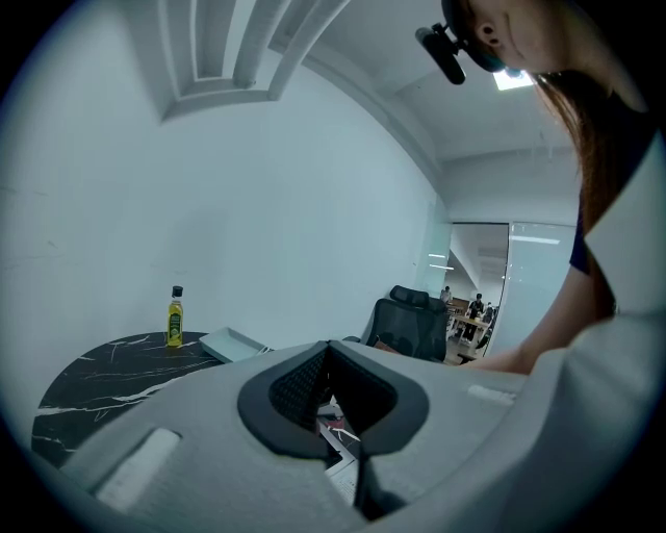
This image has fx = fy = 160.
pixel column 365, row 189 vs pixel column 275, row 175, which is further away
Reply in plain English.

My answer is pixel column 365, row 189.

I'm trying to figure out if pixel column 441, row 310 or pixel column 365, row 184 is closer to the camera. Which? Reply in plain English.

Pixel column 365, row 184 is nearer the lens.

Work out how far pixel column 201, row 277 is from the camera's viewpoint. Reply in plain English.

65.5 cm.

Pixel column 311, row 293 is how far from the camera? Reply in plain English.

About 100.6 cm from the camera.

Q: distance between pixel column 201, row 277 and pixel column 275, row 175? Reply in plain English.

About 66.9 cm apart.

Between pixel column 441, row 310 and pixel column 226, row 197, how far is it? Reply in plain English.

Straight line: 193.1 cm.

